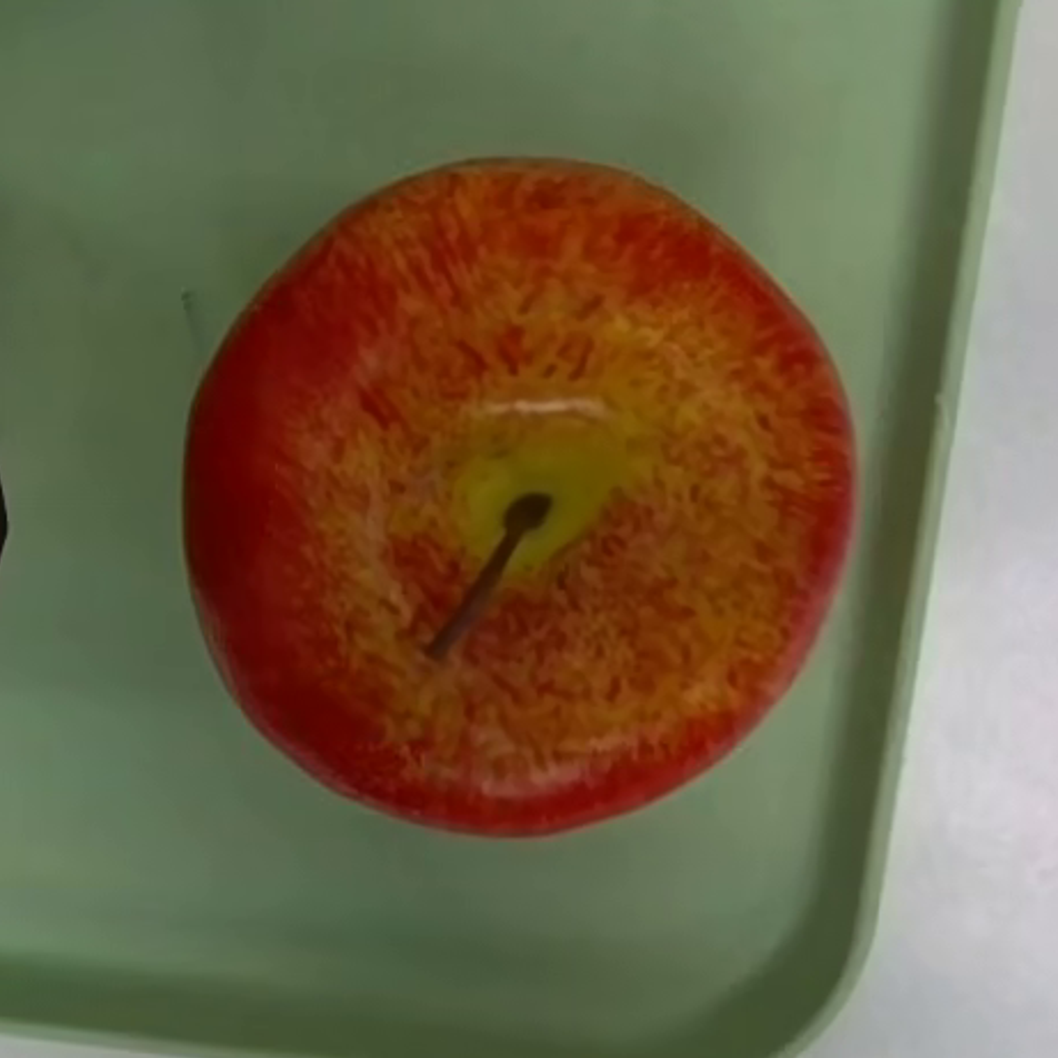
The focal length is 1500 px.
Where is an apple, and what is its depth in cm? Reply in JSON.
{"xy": [522, 428], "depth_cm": 15.4}
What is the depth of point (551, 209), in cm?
15.1
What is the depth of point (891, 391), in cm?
21.5
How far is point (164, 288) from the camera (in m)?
0.22
